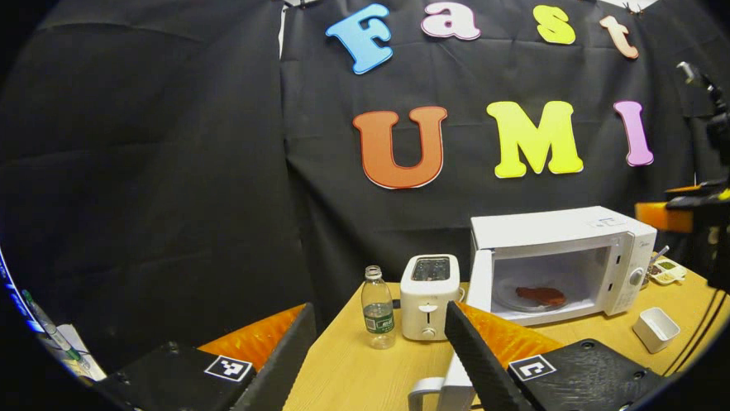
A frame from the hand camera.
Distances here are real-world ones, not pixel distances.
Now find how far the spot at pixel column 259, row 237 is from the spot at pixel column 312, row 113. 0.484 m
Checking: how far is the spot at pixel column 567, row 76 from my camera right now? 0.633 m
distance camera the spot at pixel column 360, row 5 0.755 m
